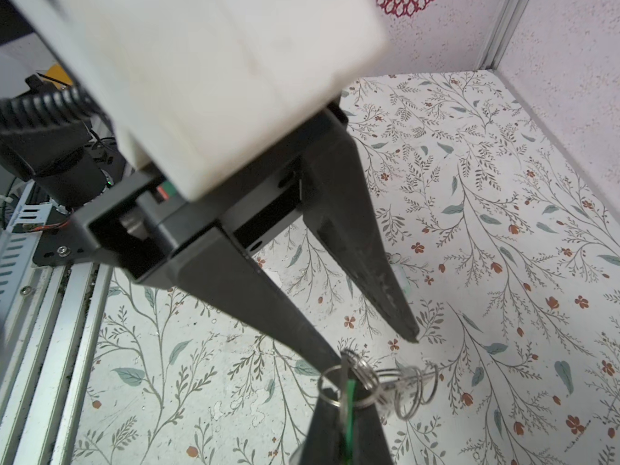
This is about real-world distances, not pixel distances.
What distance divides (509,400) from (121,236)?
0.368 meters

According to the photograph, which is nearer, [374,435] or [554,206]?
[374,435]

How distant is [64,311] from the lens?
375 mm

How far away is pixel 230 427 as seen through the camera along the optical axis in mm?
303

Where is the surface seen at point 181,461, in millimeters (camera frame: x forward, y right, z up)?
(292, -113, -192)

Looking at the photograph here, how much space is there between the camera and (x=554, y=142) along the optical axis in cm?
52.1

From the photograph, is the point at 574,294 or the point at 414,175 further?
the point at 414,175

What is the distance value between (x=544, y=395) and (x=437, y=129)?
41.4cm

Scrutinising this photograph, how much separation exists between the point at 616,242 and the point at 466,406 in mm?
339

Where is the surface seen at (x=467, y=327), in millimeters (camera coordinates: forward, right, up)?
(341, 186, -104)

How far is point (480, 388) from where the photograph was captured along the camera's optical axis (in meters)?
0.306

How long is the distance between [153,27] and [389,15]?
2.307 feet

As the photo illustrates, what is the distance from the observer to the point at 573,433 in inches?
11.00

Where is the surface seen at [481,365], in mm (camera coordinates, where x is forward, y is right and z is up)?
(319, 190, -137)

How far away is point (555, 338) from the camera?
12.96 inches

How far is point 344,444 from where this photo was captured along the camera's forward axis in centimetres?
7.3

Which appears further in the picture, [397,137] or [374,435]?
[397,137]

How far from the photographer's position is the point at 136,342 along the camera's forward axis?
353mm

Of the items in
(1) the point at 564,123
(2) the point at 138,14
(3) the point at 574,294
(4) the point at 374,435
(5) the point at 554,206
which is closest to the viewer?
(2) the point at 138,14

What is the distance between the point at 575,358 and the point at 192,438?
41.2 cm

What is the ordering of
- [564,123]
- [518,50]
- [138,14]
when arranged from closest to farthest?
[138,14], [564,123], [518,50]

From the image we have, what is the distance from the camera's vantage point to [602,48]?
0.447 m

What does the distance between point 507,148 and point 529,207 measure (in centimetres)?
12.5
